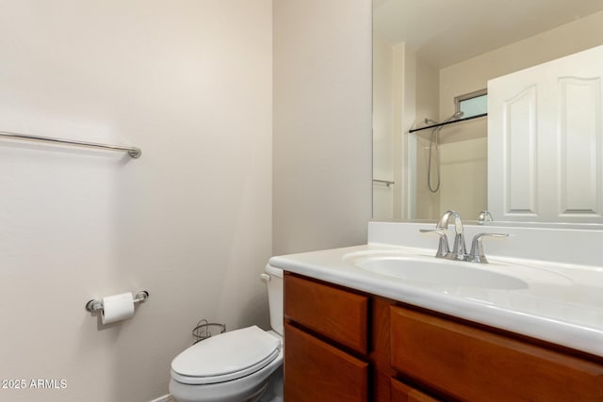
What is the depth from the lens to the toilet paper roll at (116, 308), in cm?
117.7
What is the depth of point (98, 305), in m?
1.168
